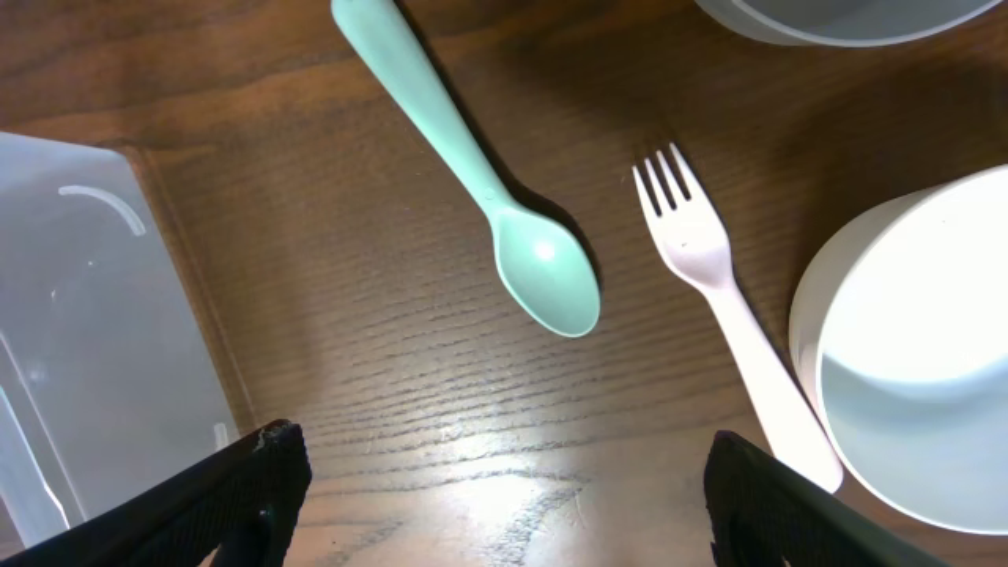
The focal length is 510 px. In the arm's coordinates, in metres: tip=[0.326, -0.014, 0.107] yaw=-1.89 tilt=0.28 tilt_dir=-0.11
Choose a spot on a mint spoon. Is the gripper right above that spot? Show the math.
Mint spoon: pixel (544, 266)
Where the gripper would land: (517, 320)
Gap right in the image ≈ 0.010 m
Gap up in the image ≈ 0.024 m
Image right, in the arm's axes = (cos(yaw), sin(yaw)) = (cos(-1.89), sin(-1.89)) = (-0.314, -0.949)
Image up, in the arm's axes = (-sin(yaw), cos(yaw)) = (0.949, -0.314)
Move = gap right × image right + gap up × image up = 0.010 × (-0.314, -0.949) + 0.024 × (0.949, -0.314) = (0.020, -0.017) m
Goal = tip + move = (0.326, -0.014) + (0.020, -0.017) = (0.346, -0.031) m
Distance to move = √(0.020² + (-0.017)²) = 0.026 m
Lined up (within 0.02 m)? 0.026 ≥ 0.02, so no
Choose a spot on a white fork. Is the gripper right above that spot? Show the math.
White fork: pixel (687, 229)
Where the gripper would land: (517, 320)
Gap right in the image ≈ 0.065 m
Gap up in the image ≈ 0.039 m
Image right, in the arm's axes = (cos(yaw), sin(yaw)) = (cos(-1.89), sin(-1.89)) = (-0.314, -0.949)
Image up, in the arm's axes = (-sin(yaw), cos(yaw)) = (0.949, -0.314)
Move = gap right × image right + gap up × image up = 0.065 × (-0.314, -0.949) + 0.039 × (0.949, -0.314) = (0.017, -0.074) m
Goal = tip + move = (0.326, -0.014) + (0.017, -0.074) = (0.343, -0.088) m
Distance to move = √(0.017² + (-0.074)²) = 0.076 m
Lined up (within 0.02 m)? 0.076 ≥ 0.02, so no
